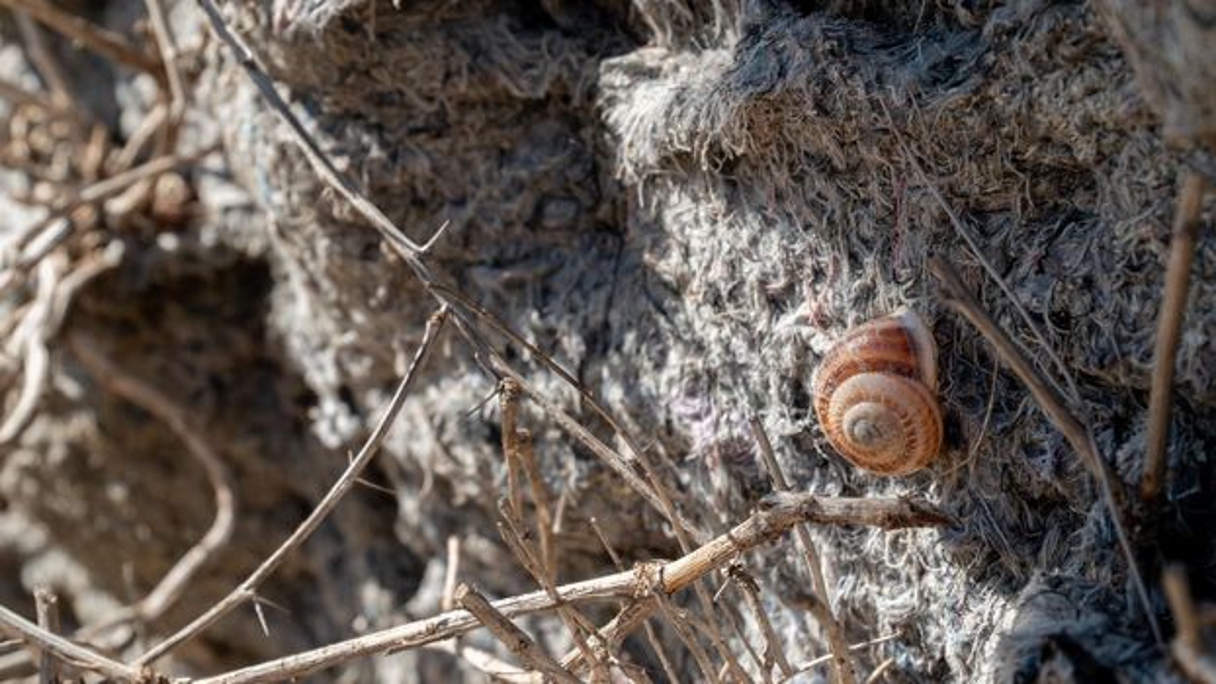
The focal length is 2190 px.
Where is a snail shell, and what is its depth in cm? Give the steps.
Location: (882, 395)
Opposite edges: (882, 317), (882, 473)
Size in pixels = 473 - 317 = 156 px
Real size ≈ 2.9 cm
Distance from the camera = focal length * real size / size in pixels = 2190 * 2.9 / 156 = 40.7 cm
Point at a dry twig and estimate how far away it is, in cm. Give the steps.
Location: (315, 514)
Opposite edges: (147, 663), (444, 307)
Size in pixels = sqrt((444 - 147)^2 + (663 - 307)^2) = 464 px
Real size ≈ 9.5 cm
Distance from the camera = focal length * real size / size in pixels = 2190 * 9.5 / 464 = 44.8 cm
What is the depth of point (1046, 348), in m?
0.384
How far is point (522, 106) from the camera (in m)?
0.496
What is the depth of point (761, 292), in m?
0.441
